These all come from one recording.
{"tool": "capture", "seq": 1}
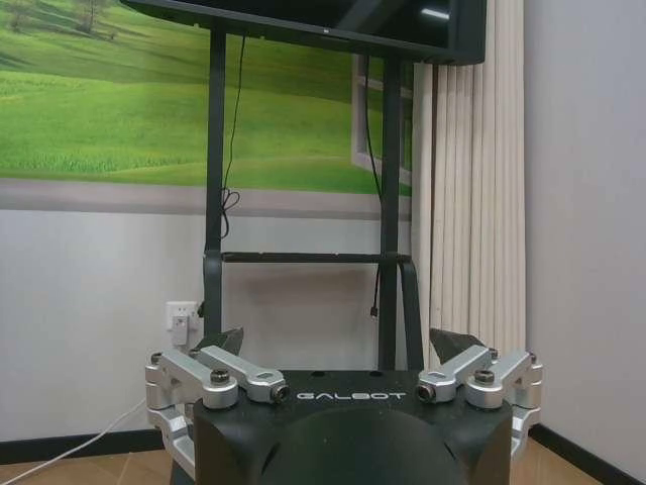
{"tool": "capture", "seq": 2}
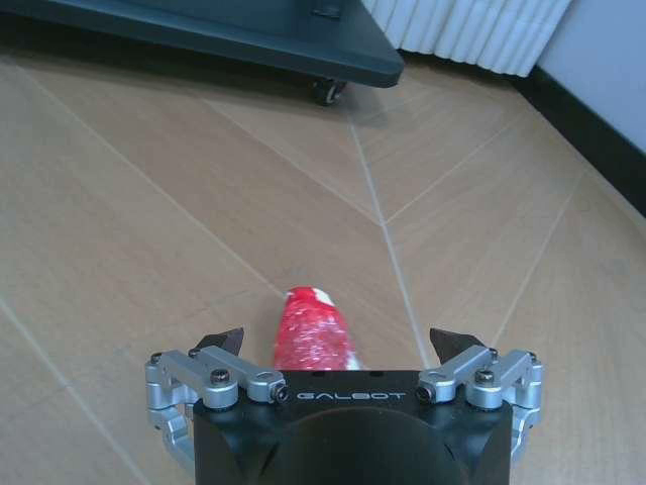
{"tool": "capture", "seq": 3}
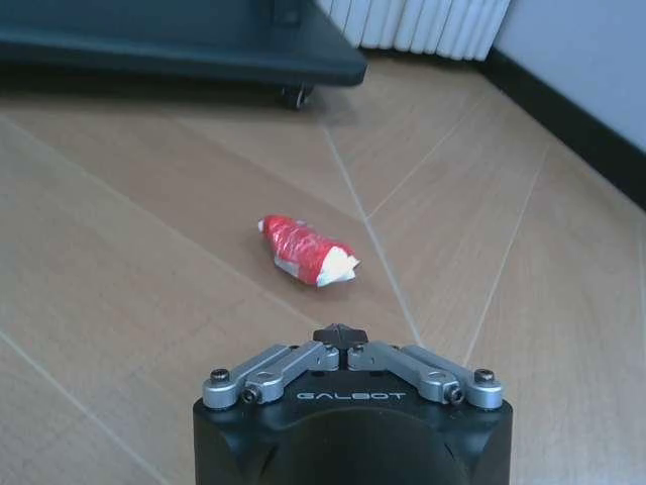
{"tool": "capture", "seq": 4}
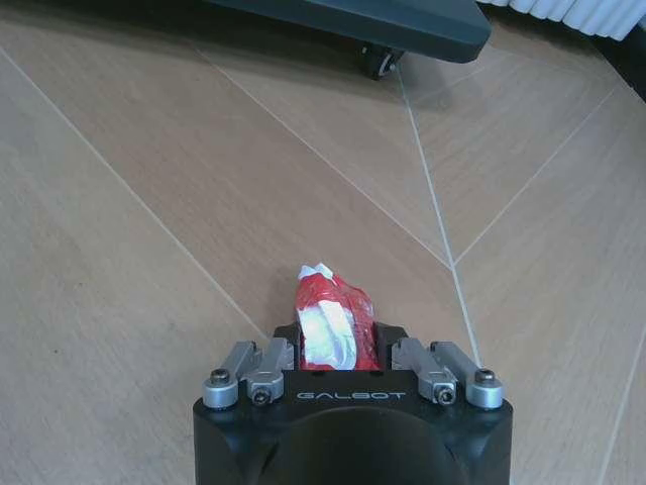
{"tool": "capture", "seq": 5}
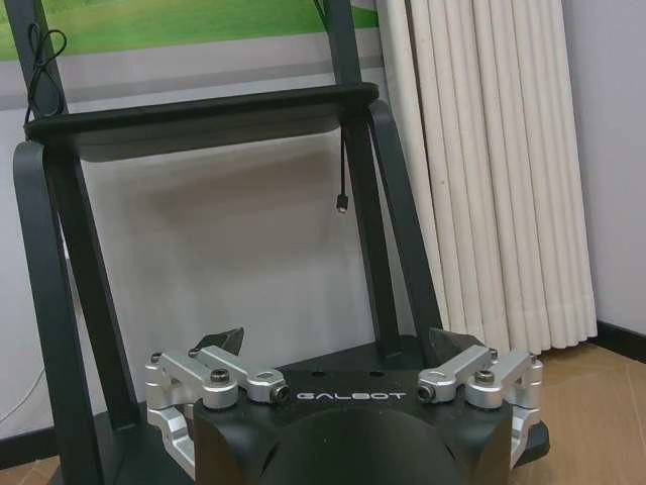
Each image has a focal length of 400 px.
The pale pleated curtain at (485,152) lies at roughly 79.5 cm from the camera.
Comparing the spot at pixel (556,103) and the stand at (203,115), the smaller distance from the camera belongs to the stand at (203,115).
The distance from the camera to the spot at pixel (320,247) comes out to 88.6 cm.
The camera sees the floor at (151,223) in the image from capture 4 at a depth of 25.6 cm.
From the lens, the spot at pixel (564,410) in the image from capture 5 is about 74.6 cm away.
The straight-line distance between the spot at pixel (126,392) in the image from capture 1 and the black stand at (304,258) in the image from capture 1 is 68.0 cm.
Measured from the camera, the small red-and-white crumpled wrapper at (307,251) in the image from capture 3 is 32.9 cm away.
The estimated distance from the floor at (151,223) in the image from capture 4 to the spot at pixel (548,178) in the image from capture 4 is 40.5 cm.
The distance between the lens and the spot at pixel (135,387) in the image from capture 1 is 114.3 cm.
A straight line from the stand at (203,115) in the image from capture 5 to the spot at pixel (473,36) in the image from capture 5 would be 56.5 cm long.
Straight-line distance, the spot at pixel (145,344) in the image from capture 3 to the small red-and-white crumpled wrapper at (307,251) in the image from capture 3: 14.0 cm.
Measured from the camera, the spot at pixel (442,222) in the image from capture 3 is 46.7 cm away.
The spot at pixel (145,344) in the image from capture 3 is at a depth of 28.1 cm.
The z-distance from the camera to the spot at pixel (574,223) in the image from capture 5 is 84.5 cm.
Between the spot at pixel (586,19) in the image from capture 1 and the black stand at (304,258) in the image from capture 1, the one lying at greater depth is the spot at pixel (586,19) in the image from capture 1.
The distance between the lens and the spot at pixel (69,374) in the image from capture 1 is 110.3 cm.
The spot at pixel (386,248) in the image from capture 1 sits 119.3 cm from the camera.
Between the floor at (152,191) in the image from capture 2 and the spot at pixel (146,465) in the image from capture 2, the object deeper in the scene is the floor at (152,191) in the image from capture 2.
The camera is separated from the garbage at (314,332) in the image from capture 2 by 24.6 cm.
